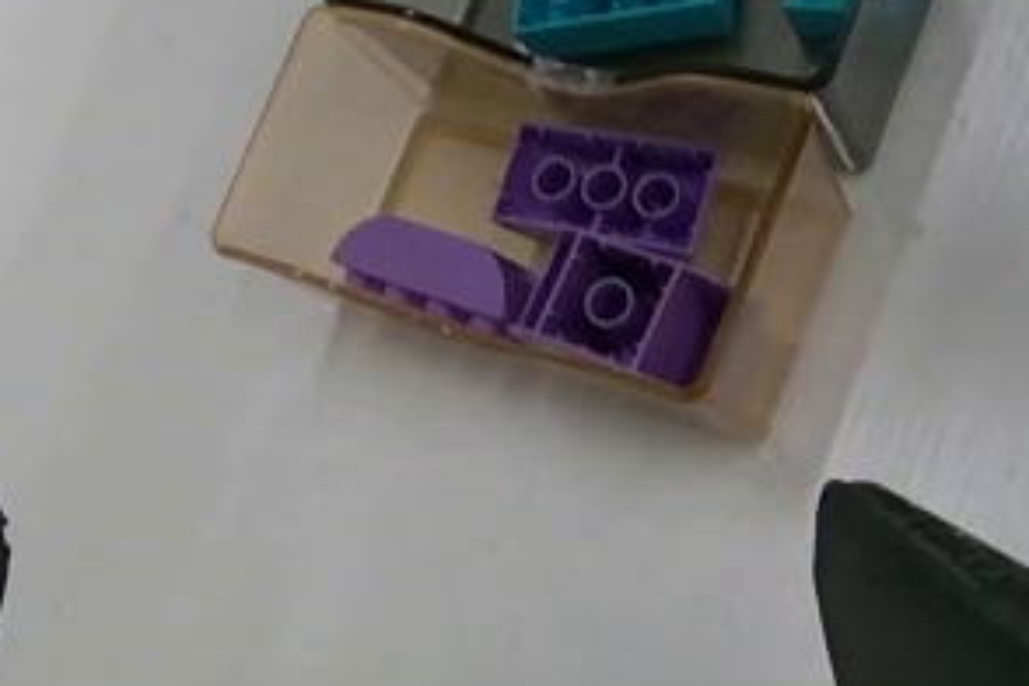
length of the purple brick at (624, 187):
62 mm
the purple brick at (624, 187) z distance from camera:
385 mm
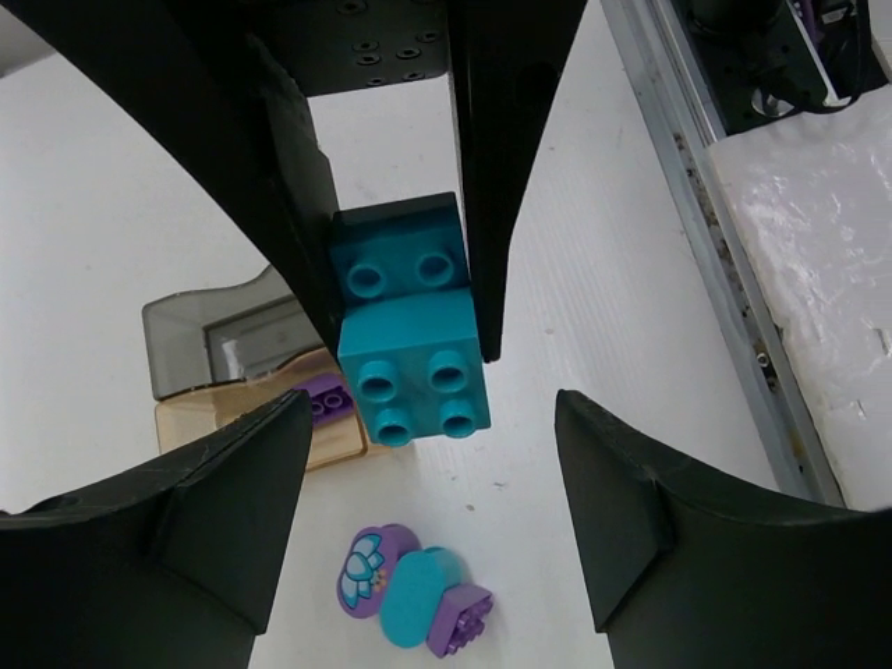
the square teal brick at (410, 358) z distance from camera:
124 mm
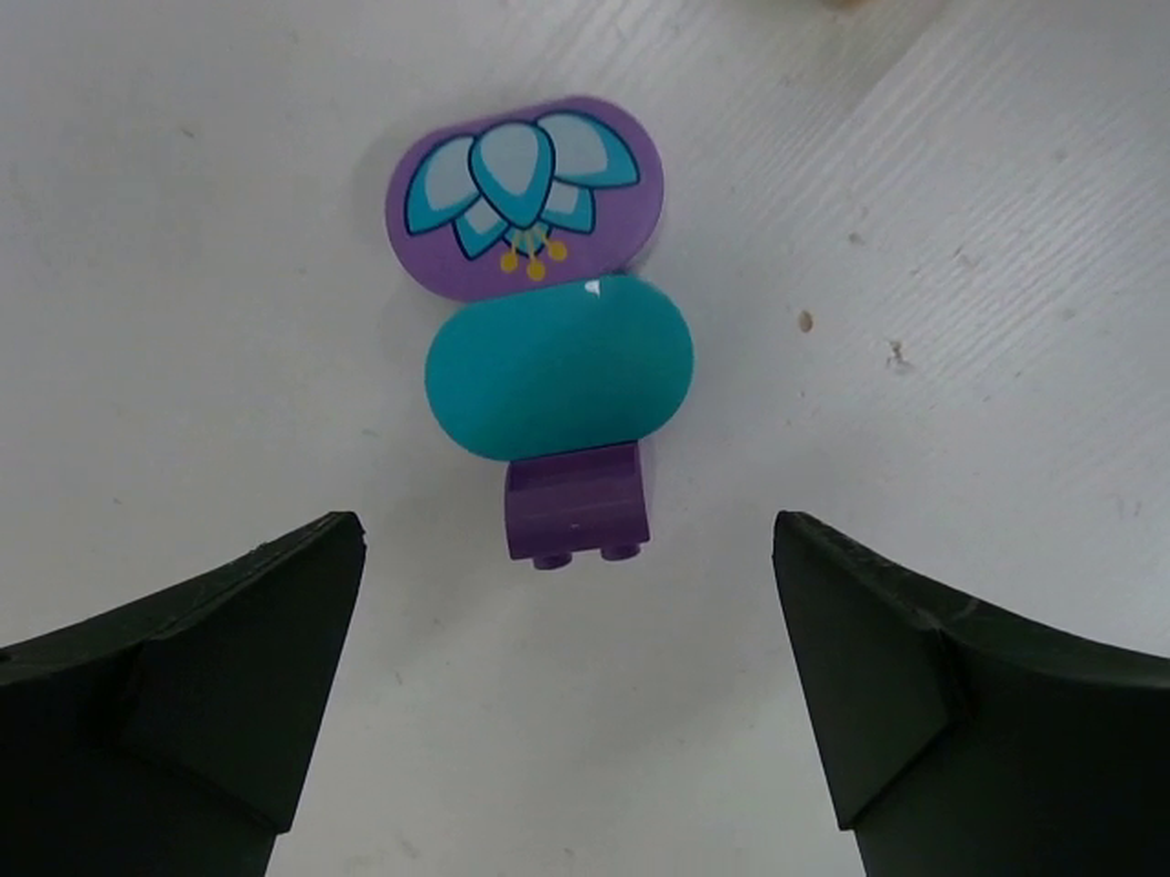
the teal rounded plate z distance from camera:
163 mm
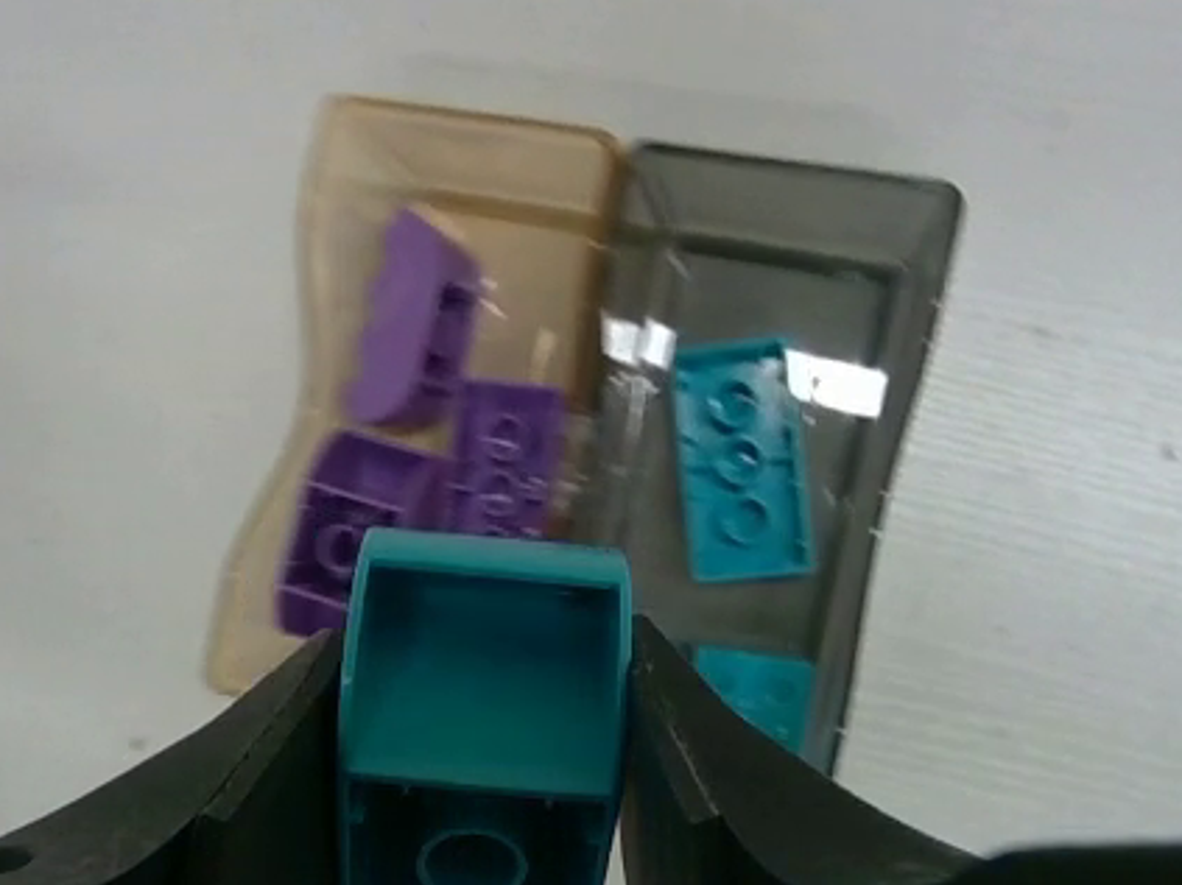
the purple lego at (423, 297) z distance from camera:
310 mm
